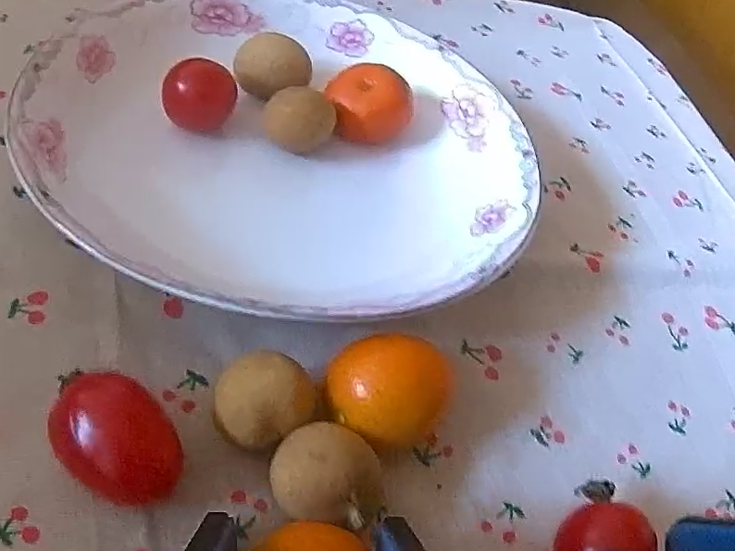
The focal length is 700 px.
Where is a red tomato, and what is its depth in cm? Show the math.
Pixel: (115, 439)
Edges: (65, 387), (169, 492)
Apparent span = √((169 - 65)² + (492 - 387)²) = 148 px
Physical span ≈ 3.7 cm
Distance = focal length · physical span / apparent span = 700 · 3.7 / 148 = 17.5 cm
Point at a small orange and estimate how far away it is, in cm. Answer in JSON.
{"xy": [371, 100], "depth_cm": 24.8}
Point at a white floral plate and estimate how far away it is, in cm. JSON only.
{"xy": [228, 221], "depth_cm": 22.6}
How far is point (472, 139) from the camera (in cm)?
25.8
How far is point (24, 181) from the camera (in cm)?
18.0
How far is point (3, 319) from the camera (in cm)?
19.3
